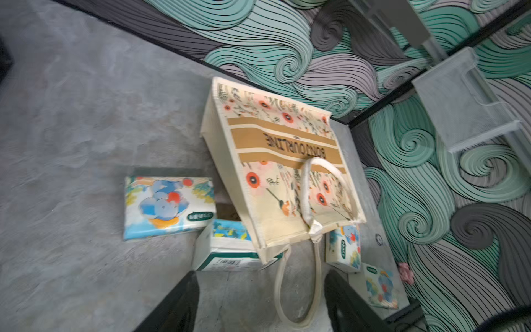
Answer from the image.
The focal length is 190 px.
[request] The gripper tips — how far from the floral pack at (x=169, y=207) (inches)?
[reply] about 10.1 in
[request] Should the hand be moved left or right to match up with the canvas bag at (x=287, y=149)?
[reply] right
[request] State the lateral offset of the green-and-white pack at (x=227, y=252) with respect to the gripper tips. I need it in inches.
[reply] left by 2.2 in
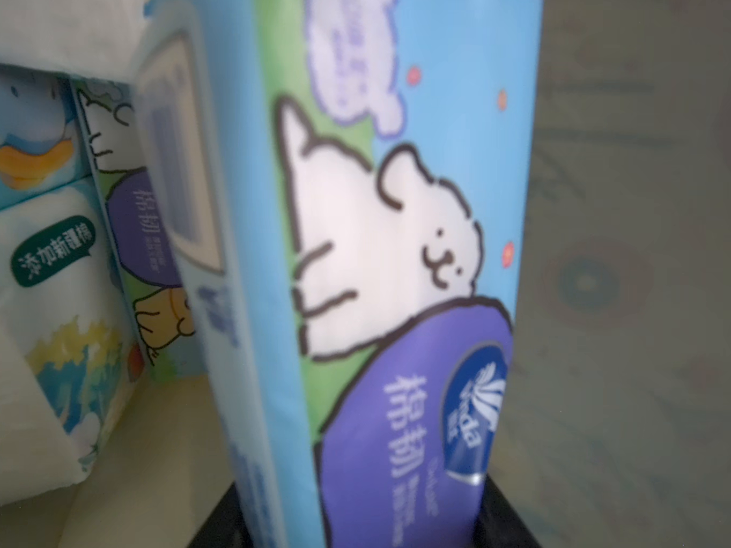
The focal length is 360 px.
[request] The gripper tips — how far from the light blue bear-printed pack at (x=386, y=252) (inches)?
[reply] about 2.6 in
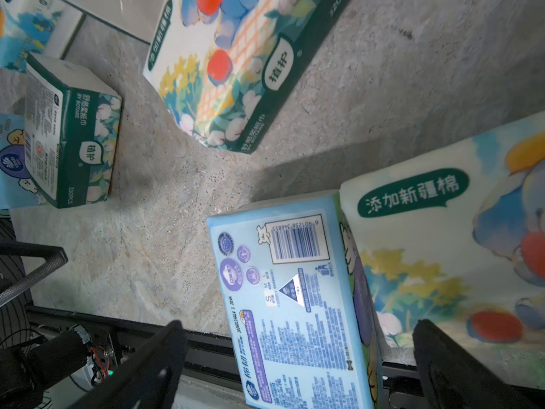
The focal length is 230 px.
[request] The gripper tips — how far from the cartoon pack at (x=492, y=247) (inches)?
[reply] about 3.5 in
